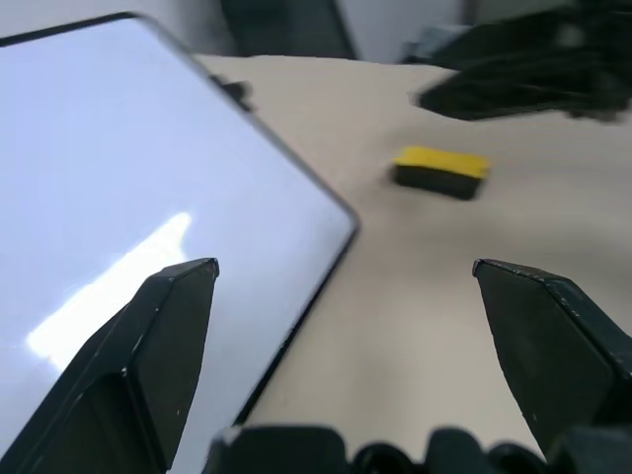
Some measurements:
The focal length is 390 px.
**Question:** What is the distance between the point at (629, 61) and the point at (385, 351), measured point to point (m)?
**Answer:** 0.17 m.

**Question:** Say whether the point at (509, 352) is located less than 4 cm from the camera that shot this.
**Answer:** No.

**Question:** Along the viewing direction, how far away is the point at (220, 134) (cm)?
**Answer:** 23 cm.

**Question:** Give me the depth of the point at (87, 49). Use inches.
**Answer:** 8 in.

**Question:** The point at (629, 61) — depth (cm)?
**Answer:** 16 cm.

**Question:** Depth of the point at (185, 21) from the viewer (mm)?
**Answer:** 781 mm.

